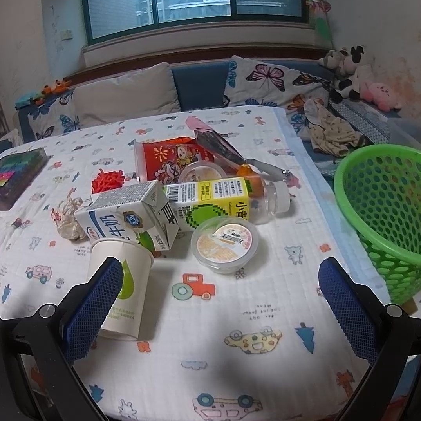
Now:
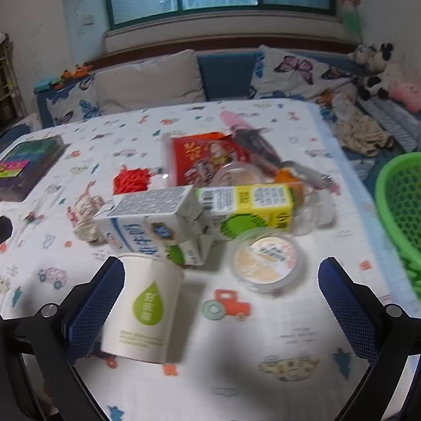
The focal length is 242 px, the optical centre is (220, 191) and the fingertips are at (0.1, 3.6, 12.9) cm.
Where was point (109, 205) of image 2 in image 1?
[87, 202]
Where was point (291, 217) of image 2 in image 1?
[248, 206]
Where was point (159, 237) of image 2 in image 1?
[130, 226]
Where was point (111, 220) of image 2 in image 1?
[89, 213]
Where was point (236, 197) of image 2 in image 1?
[198, 190]
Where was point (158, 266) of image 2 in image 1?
[128, 248]
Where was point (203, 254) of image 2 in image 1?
[169, 240]
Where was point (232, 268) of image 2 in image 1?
[196, 253]
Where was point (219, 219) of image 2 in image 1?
[184, 210]
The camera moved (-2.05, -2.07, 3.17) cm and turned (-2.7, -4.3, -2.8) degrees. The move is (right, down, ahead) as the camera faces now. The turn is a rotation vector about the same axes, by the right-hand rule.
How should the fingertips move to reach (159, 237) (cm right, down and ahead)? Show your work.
Same point in image 1: (130, 226)
Lens distortion: small
Without the rotation = (130, 226) rotated by (2.7, 4.3, 2.8) degrees = (149, 210)
Disparity in y = 210 − 237 = -27 px
Pixels from centre = 210 − 191 = 19 px
Depth = (focal length × move down − pixels from centre × move ahead) ÷ disparity = (242 × (-2.07) − 19 × 3.17) ÷ (-27) = (-500.94 − 60.23) ÷ (-27) = -561.17 ÷ (-27) = 20.8 cm
Right of the camera ≈ -5.5 cm
Down from the camera ≈ 4.1 cm
Offset = (right, down, depth) − fingertips = (-5.5, 4.1, 20.8) − (0.1, 3.6, 12.9) = (-5.6, 0.5, 7.9) cm
Would closing now pinch that exact spot? no
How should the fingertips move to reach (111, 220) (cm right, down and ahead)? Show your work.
Same point in image 1: (89, 213)
Lens distortion: large, but it has little effect on this depth
Without the rotation = (89, 213) rotated by (2.7, 4.3, 2.8) degrees = (111, 195)
Disparity in y = 195 − 220 = -25 px
Pixels from centre = 195 − 191 = 4 px
Depth = (focal length × move down − pixels from centre × move ahead) ÷ disparity = (242 × (-2.07) − 4 × 3.17) ÷ (-25) = (-500.94 − 12.68) ÷ (-25) = -513.62 ÷ (-25) = 20.5 cm
Right of the camera ≈ -10.1 cm
Down from the camera ≈ 2.7 cm
Offset = (right, down, depth) − fingertips = (-10.1, 2.7, 20.5) − (0.1, 3.6, 12.9) = (-10.2, -0.9, 7.6) cm
Would closing now pinch that exact spot? no
